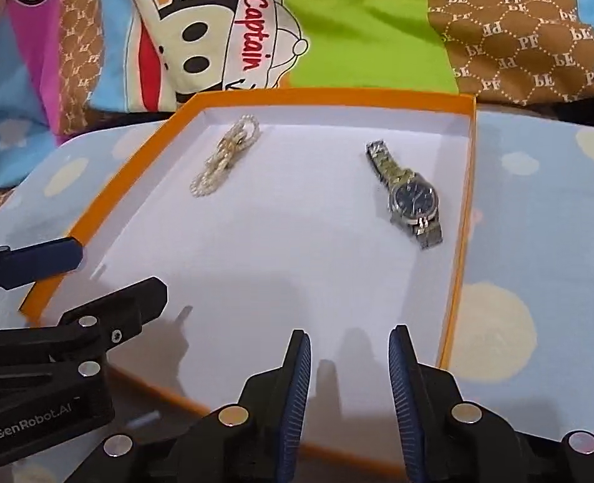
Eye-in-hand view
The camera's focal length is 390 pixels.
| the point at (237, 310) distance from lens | 17.9 centimetres |
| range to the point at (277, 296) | 17.9 centimetres |
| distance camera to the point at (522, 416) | 11.4 centimetres |
